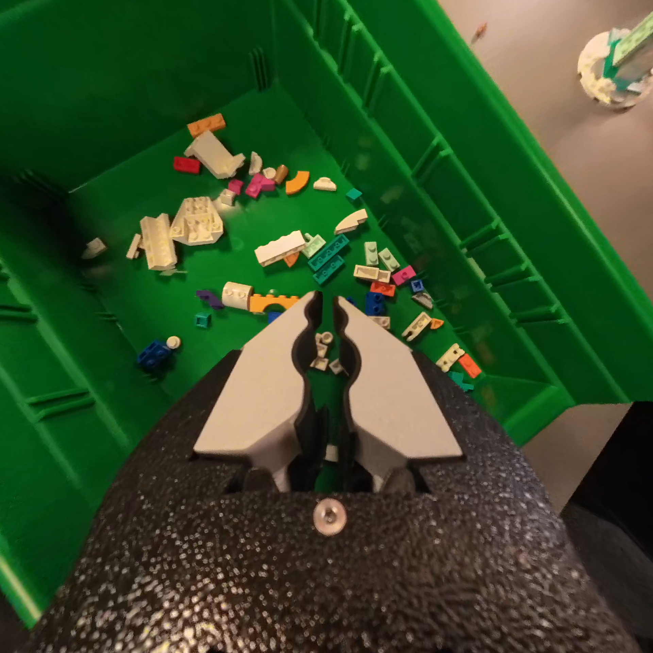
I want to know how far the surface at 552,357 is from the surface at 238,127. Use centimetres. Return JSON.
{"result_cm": 24.2}
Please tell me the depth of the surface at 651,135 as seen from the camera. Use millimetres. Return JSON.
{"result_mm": 225}
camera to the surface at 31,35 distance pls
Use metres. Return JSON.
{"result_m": 0.117}
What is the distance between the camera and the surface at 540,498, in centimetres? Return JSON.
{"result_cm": 5.6}
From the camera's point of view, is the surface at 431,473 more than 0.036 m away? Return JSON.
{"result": true}
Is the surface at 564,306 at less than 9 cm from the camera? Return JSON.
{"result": false}
